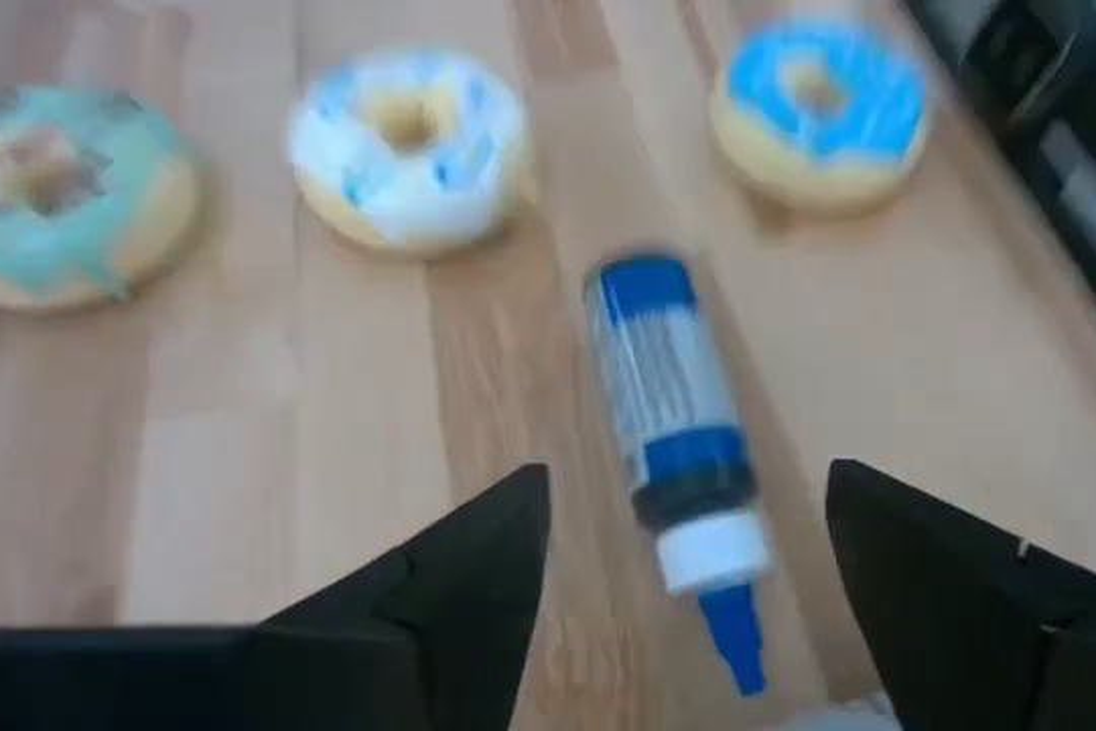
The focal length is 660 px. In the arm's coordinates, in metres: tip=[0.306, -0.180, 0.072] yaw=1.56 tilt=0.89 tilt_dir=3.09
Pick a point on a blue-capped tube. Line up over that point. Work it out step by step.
Blue-capped tube: at (674, 451)
Where the gripper would land: (668, 576)
Error right in the picture ≈ 0.002 m
Error up in the picture ≈ 0.028 m
Picture right, in the arm's axes = (cos(yaw), sin(yaw)) = (cos(1.56), sin(1.56)) = (0.011, 1.000)
Picture up, in the arm's axes = (-sin(yaw), cos(yaw)) = (-1.000, 0.011)
Move = error right × picture right + error up × picture up = 0.002 × (0.011, 1.000) + 0.028 × (-1.000, 0.011) = (-0.028, 0.002) m
Goal = tip + move = (0.306, -0.180) + (-0.028, 0.002) = (0.278, -0.178) m
Distance to move = √((-0.028)² + 0.002²) = 0.028 m
Lined up before the move (within 0.02 m)? 0.028 ≥ 0.02, so no
